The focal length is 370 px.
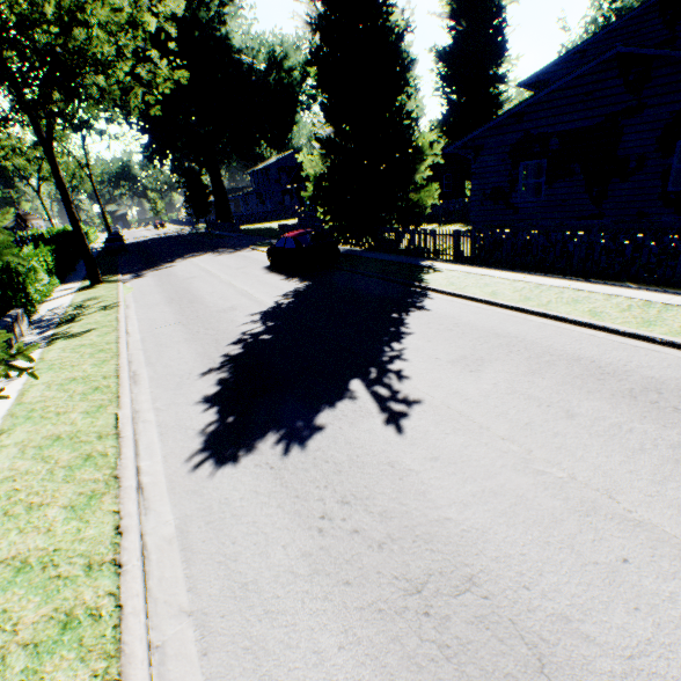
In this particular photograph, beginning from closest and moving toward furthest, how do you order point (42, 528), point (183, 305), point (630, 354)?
1. point (42, 528)
2. point (630, 354)
3. point (183, 305)

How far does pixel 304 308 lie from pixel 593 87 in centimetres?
1331

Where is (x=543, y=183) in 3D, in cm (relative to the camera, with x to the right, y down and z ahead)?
(847, -654, 1557)

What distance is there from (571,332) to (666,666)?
6.30 m

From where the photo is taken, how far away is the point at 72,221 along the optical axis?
18663 mm

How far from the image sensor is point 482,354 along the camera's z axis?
7.26 metres

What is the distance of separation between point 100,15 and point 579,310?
19.4m

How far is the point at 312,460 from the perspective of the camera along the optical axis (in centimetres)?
494

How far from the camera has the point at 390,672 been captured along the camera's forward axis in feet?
8.82

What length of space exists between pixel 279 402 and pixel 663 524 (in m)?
5.10

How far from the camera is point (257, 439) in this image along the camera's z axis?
5.52 m

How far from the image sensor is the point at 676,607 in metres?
2.87

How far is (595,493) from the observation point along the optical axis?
3.93 metres

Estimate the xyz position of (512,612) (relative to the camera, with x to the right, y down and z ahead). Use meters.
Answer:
(1.38, 2.18, 2.96)

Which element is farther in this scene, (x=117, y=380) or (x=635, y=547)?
(x=117, y=380)

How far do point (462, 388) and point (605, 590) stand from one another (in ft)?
11.1

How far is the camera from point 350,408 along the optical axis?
6014 millimetres

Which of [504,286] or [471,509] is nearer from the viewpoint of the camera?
[471,509]

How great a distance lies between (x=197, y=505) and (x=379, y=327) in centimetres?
605

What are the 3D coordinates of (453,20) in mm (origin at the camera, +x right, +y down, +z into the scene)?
(10976, -31114, 36409)

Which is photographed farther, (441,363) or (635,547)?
(441,363)

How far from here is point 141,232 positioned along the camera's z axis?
258 feet

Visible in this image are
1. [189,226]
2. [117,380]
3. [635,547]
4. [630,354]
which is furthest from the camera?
[189,226]
